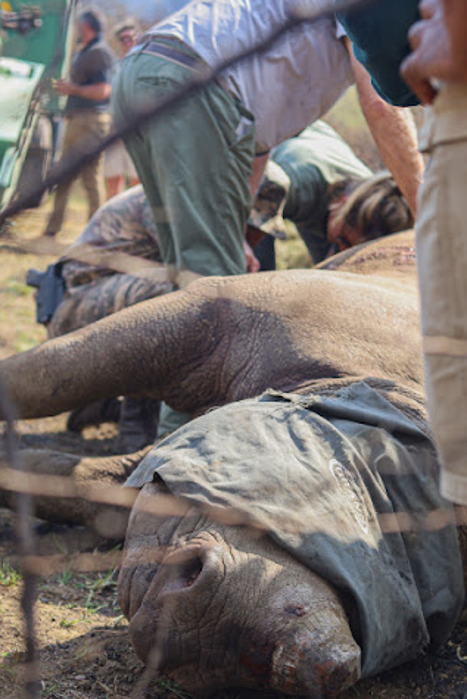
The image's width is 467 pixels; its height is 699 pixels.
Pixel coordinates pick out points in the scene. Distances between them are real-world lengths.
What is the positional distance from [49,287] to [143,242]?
0.57m

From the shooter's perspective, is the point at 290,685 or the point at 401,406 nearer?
the point at 290,685

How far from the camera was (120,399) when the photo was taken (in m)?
5.08

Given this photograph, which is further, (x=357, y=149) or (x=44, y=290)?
(x=357, y=149)

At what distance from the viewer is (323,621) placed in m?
2.09

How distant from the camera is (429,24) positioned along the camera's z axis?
1.20 m

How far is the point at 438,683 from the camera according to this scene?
2562mm

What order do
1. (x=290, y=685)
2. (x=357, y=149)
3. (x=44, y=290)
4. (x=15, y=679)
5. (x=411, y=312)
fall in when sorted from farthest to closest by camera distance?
(x=357, y=149)
(x=44, y=290)
(x=411, y=312)
(x=15, y=679)
(x=290, y=685)

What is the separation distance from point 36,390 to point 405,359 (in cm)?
132

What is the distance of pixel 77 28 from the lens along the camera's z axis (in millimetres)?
11649

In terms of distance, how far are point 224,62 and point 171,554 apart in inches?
57.9

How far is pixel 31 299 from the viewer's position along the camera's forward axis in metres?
7.51

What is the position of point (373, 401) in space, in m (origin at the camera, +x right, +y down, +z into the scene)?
(0.36, 0.13, 2.73)

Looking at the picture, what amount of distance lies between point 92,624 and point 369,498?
3.06 ft

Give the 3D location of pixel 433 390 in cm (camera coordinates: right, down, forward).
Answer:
(25, 5, 134)

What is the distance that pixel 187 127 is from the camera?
3.78 m

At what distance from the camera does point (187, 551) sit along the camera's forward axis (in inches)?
87.3

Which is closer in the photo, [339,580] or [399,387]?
[339,580]

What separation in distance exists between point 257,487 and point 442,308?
1045 mm

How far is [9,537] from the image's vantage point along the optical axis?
12.0 feet

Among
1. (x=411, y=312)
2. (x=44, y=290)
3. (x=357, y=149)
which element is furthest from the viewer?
(x=357, y=149)

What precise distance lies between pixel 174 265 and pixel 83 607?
151 cm

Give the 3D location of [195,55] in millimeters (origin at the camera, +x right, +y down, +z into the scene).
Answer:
(-136, -1042, 3782)
